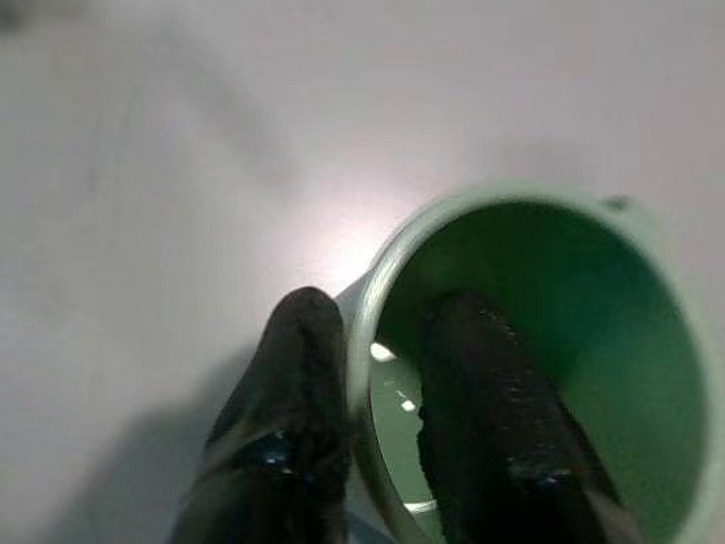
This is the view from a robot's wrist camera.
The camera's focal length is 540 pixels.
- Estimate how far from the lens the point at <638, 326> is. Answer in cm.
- I'd estimate 12 cm.
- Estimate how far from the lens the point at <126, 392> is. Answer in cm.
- I'd estimate 16 cm.
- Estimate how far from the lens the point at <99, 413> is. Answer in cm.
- I'd estimate 15 cm.
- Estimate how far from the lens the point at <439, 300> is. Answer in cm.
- I'd estimate 9 cm.
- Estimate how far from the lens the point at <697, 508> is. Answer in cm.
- I'd estimate 11 cm.
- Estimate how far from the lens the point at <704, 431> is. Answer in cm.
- I'd estimate 12 cm.
